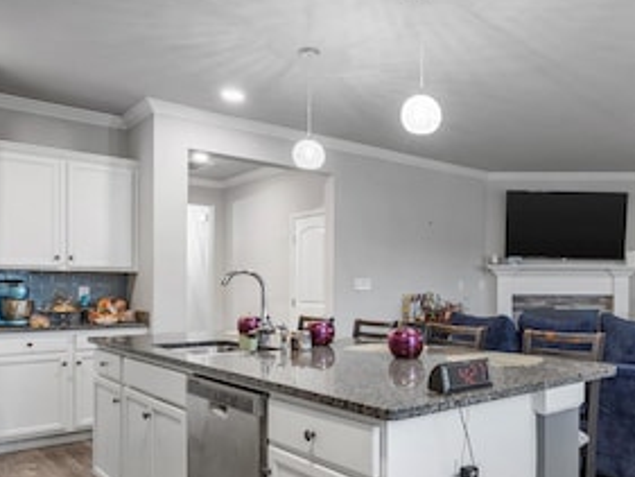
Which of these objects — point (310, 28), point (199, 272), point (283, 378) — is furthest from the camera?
point (199, 272)

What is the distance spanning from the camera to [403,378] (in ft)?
6.09

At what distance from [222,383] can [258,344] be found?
612mm

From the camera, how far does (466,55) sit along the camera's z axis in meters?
3.81

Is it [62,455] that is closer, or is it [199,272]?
[62,455]

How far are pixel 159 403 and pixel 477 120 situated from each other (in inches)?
147

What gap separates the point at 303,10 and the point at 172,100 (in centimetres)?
202

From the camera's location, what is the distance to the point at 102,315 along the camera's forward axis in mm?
5314

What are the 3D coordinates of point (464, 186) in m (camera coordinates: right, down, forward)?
(1.83, -0.62, 7.21)

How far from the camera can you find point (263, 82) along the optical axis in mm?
4563

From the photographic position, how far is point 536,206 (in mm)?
7111

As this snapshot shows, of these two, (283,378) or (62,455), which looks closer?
(283,378)

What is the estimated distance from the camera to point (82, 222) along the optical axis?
5.23m

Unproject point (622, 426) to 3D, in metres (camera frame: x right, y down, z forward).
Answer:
(1.67, 1.03, 2.98)

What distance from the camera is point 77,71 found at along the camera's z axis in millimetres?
4607

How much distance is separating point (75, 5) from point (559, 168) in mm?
5446

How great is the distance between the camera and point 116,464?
320 cm

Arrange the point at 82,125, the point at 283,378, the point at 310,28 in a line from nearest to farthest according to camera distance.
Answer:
the point at 283,378 → the point at 310,28 → the point at 82,125

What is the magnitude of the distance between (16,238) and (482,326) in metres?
3.51

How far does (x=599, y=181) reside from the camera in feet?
23.5

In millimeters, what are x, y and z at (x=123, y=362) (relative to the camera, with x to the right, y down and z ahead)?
(-898, 616, 3128)

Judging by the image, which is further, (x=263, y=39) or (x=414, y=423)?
(x=263, y=39)

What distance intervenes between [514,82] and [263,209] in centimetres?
424
